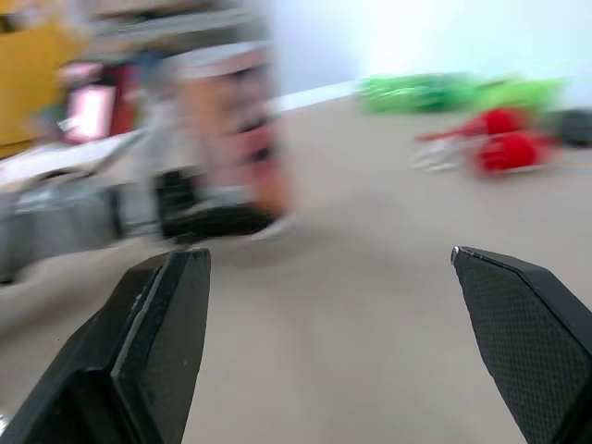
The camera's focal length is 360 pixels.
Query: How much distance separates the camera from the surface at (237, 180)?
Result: Approx. 11.7 inches
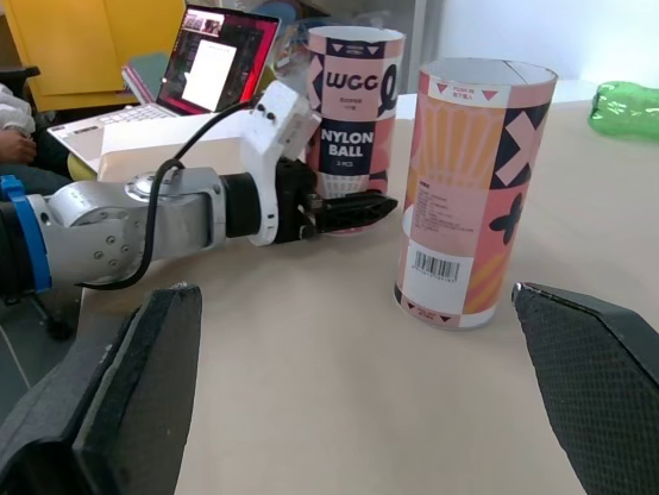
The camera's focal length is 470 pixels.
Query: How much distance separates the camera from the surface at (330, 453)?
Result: Approx. 8.6 inches
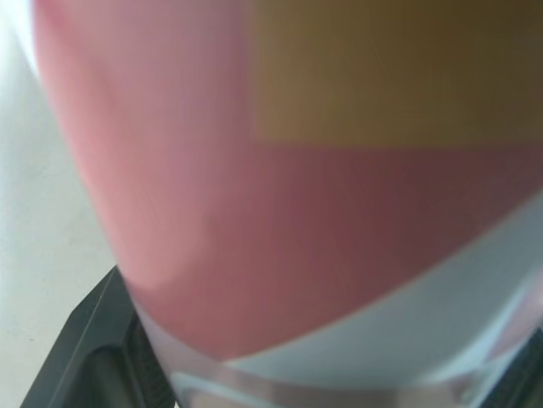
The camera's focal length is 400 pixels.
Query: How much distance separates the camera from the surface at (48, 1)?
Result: Approx. 1.9 inches
